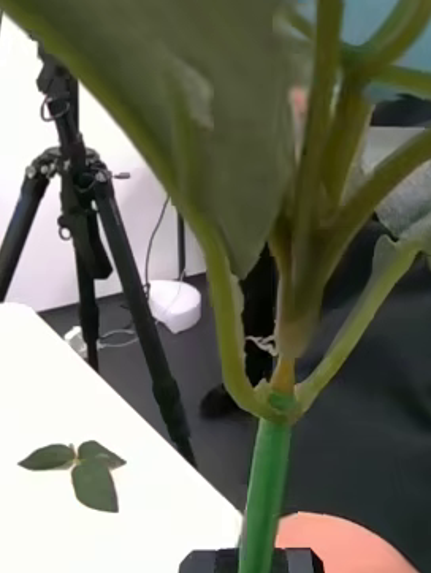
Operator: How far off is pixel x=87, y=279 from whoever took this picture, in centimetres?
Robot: 148.6
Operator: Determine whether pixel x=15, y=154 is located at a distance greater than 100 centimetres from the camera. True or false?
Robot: true
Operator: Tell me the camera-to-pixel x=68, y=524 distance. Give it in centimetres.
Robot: 61.1
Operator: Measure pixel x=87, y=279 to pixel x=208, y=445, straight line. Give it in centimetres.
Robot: 68.4
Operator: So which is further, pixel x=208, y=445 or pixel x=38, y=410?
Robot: pixel x=208, y=445
